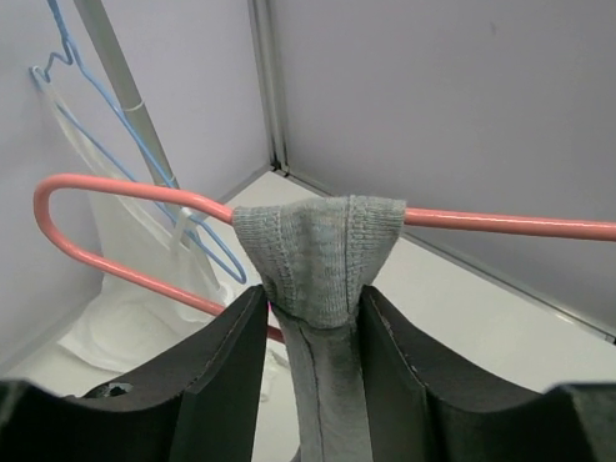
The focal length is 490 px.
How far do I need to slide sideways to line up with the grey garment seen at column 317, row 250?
It's 0.2 cm to the right.
